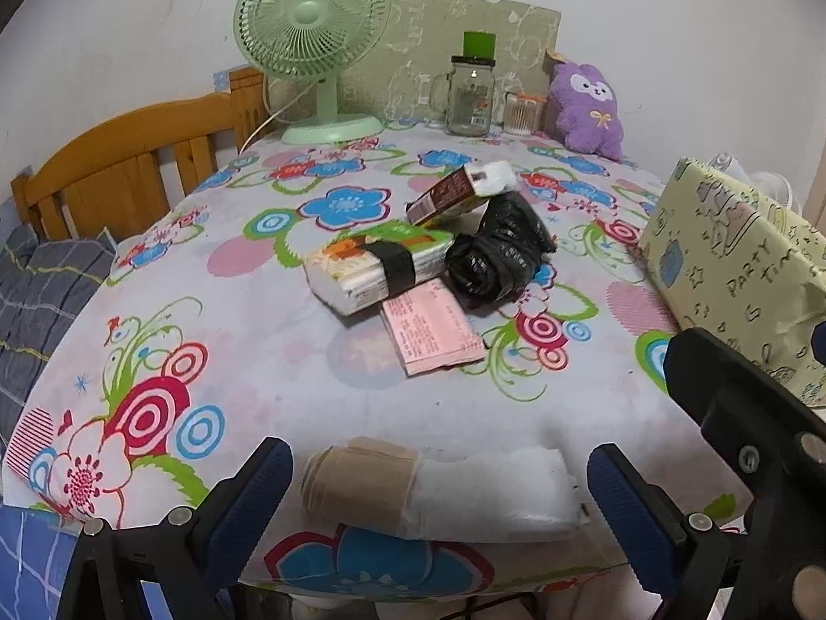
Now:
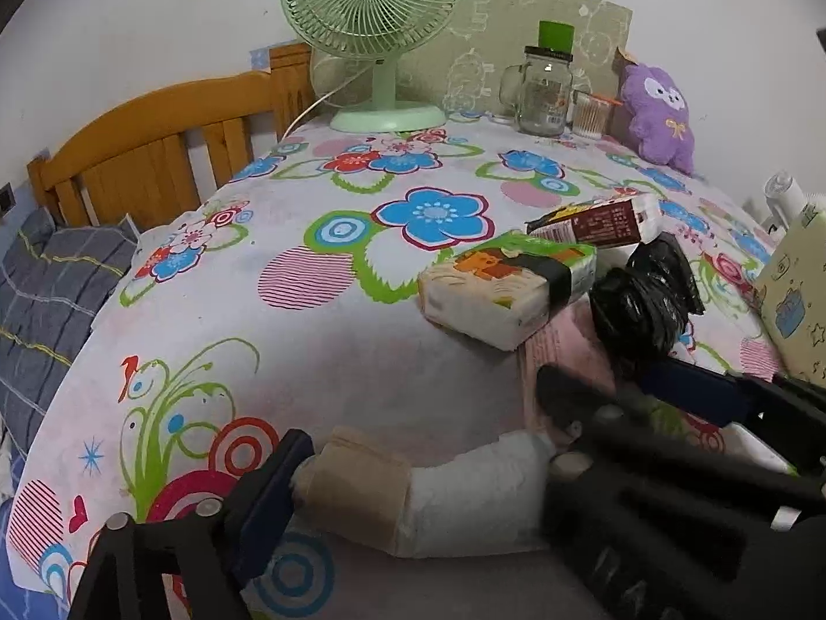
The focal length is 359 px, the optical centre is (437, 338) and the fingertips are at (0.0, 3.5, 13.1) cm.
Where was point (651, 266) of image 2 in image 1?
[498, 224]
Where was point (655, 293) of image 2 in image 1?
[498, 246]
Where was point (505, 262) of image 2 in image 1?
[360, 246]
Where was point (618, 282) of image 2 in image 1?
[464, 246]
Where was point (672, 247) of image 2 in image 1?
[516, 204]
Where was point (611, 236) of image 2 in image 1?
[455, 197]
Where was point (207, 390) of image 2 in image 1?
[166, 330]
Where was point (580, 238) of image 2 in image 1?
[436, 205]
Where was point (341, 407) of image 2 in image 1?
[248, 331]
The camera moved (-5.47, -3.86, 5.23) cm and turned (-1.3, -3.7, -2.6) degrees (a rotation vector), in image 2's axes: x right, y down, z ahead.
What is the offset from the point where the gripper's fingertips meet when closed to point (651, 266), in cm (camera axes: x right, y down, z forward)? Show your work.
Same point in image 1: (498, 224)
Lens distortion: too large to triangulate
Depth: about 15.5 cm
Right of the camera: about 10.8 cm
Down from the camera: about -3.6 cm
Offset = (right, down, depth) - fingertips = (10.8, -3.6, 15.5) - (0.0, 3.5, 13.1) = (10.8, -7.1, 2.4) cm
Is that point where the fingertips would close? no
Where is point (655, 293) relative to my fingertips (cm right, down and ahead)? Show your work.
Same point in image 1: (498, 246)
Lens distortion: too large to triangulate
Depth: about 13.2 cm
Right of the camera: about 9.3 cm
Down from the camera: about -1.9 cm
Offset = (right, down, depth) - fingertips = (9.3, -1.9, 13.2) - (0.0, 3.5, 13.1) = (9.3, -5.4, 0.1) cm
Is that point where the fingertips would close? no
